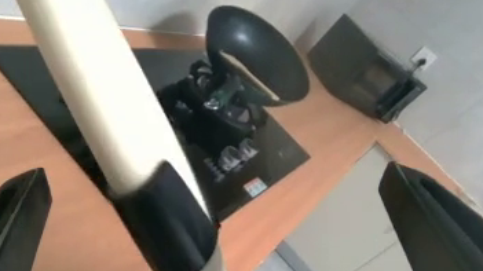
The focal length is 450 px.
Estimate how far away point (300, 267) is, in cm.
197.6
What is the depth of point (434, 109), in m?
1.913
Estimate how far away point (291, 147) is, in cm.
114.4
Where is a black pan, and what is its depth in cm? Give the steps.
Pixel: (245, 37)
Edge pixels: (210, 14), (298, 99)
Apparent size = √((298 − 210)² + (99 − 14)²) = 122 px
Physical size ≈ 26.6 cm
Distance = focal length × physical size ÷ apparent size = 450 × 26.6 ÷ 122 = 98.1 cm
